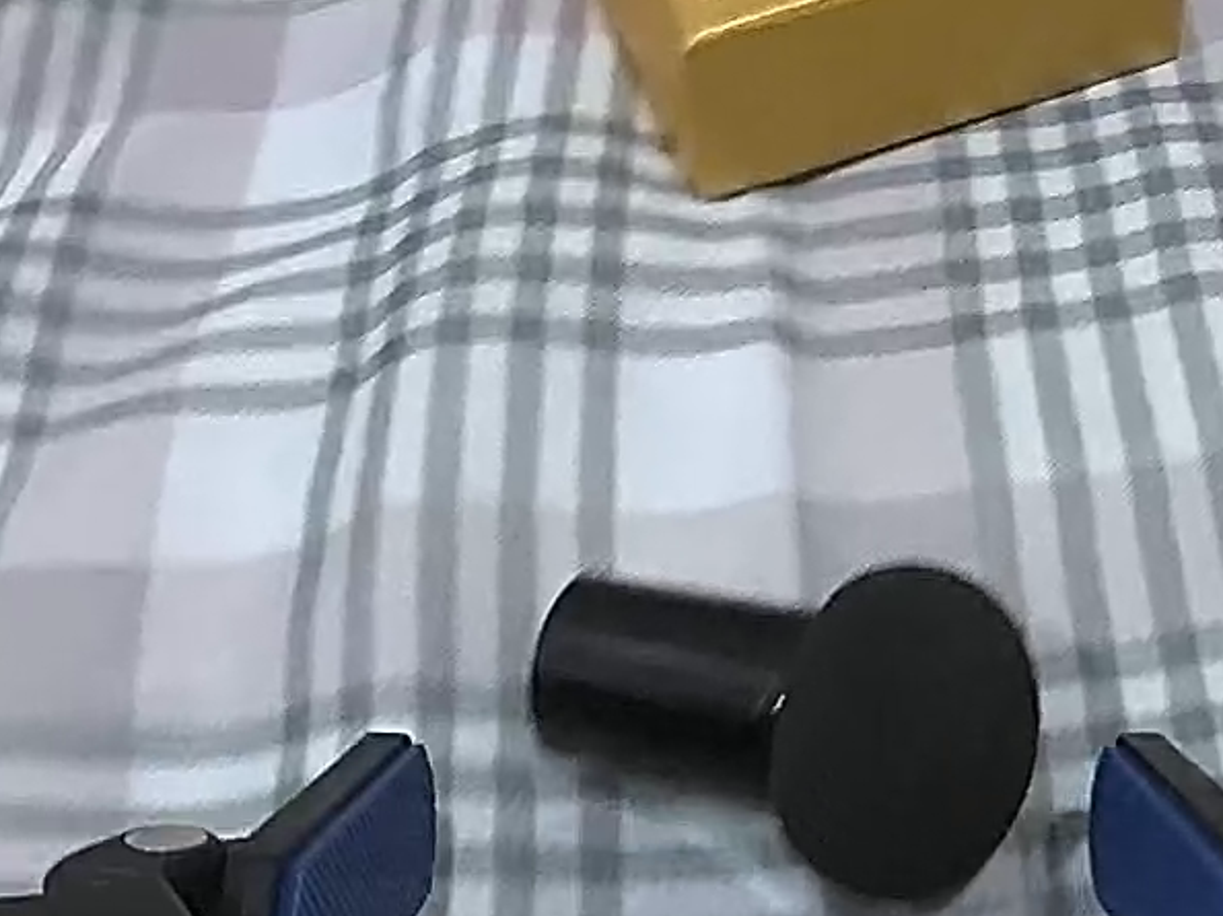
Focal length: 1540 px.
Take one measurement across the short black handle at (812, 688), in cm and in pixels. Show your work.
True size ~ 5.7 cm
Edge pixels: (592, 575), (1026, 798)
Size in pixels = sqrt((1026 - 592)**2 + (798 - 575)**2) = 488 px
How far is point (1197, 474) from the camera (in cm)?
20.2
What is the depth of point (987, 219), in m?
0.233
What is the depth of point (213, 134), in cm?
25.8
